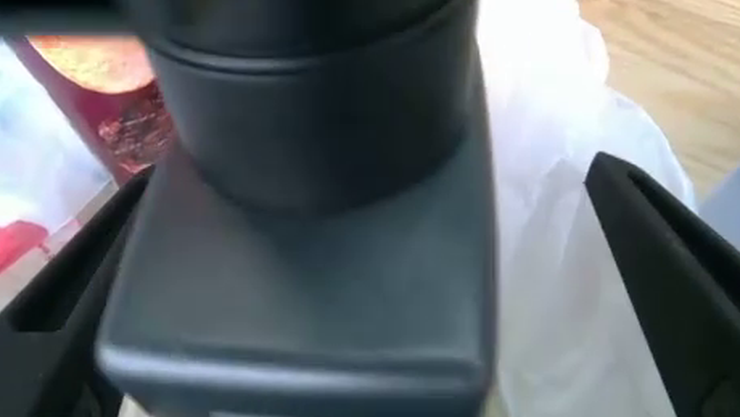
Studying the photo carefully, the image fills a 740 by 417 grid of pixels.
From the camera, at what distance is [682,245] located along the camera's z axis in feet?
0.300

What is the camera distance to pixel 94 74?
116 mm

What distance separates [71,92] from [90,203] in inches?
2.67

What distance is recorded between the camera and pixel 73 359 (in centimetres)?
7.1

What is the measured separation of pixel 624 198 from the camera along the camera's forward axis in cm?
10.6

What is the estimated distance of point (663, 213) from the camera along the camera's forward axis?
0.101 meters

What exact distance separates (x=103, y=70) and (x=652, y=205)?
120 millimetres

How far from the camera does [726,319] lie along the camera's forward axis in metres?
0.077

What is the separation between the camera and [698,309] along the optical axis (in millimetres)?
83

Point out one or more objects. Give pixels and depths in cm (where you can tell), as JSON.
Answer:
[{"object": "can", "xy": [100, 99], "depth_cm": 12.2}, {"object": "scanner", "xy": [303, 229]}]

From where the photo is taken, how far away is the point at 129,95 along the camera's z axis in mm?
125

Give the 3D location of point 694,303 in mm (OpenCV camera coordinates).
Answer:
(51, 15, 84)

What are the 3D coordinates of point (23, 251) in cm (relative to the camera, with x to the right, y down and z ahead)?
(-10.7, 1.3, 15.7)
